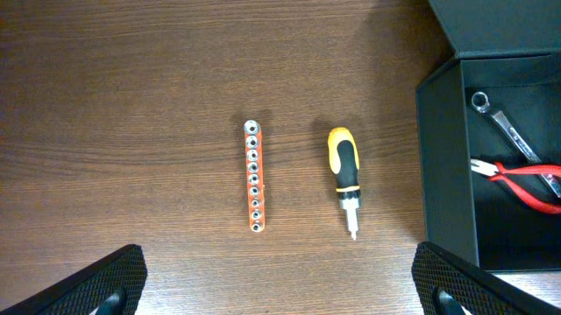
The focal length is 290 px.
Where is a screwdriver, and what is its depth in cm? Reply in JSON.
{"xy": [344, 153], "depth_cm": 28.8}
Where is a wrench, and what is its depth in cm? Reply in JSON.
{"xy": [479, 100], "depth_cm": 31.1}
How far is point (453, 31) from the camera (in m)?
0.25
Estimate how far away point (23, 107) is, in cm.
34.3
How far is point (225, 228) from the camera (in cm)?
31.9
